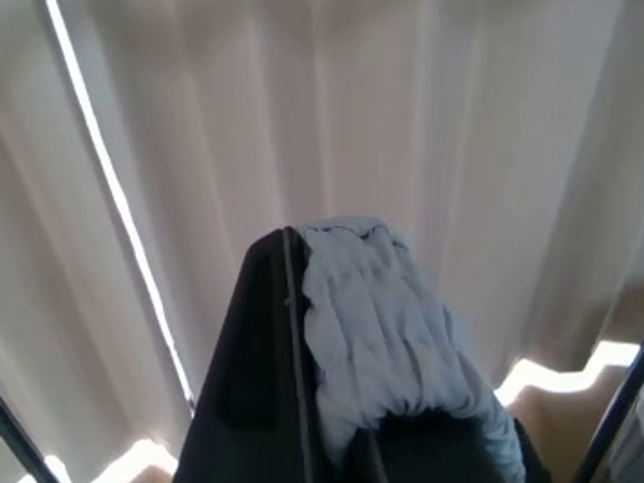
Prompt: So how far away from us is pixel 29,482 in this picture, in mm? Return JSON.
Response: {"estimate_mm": 1083}

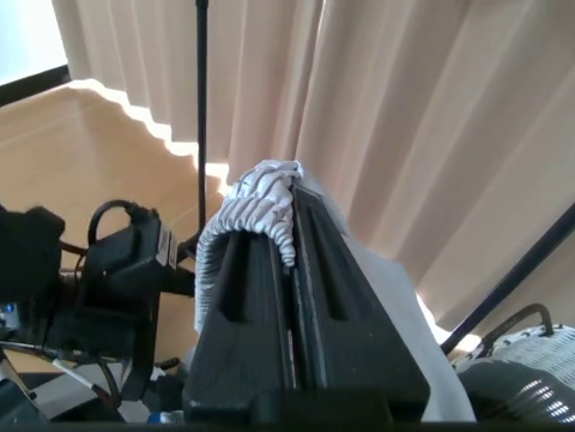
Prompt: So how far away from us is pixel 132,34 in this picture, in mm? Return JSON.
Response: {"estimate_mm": 1188}

